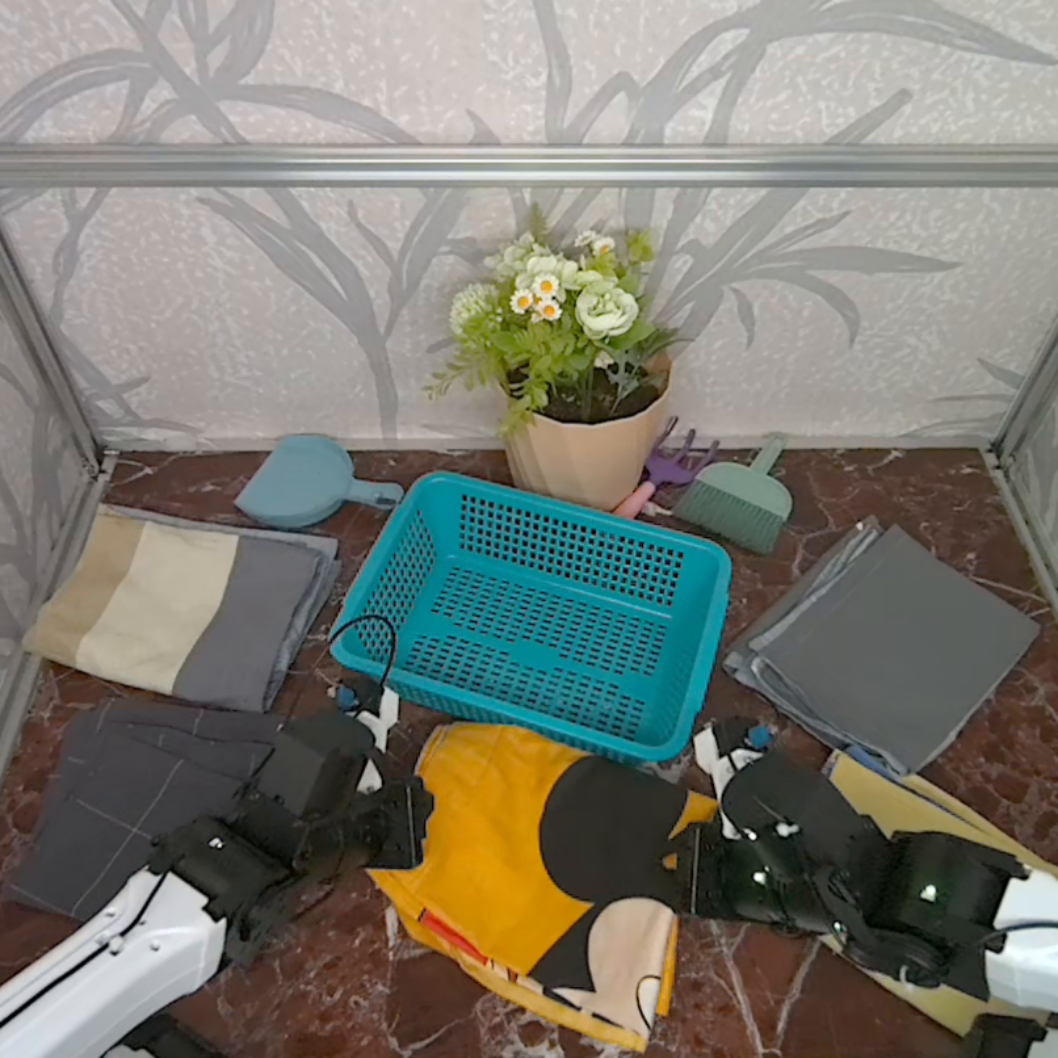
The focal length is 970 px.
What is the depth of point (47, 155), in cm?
96.5
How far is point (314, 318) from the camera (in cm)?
113.2
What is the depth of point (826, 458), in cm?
123.3
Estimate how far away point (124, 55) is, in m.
0.894
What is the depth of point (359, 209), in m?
1.025
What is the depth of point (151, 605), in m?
1.051
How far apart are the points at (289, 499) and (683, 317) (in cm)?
52.2
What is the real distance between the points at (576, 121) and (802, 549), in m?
0.539
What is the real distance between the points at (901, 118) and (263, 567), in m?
0.811
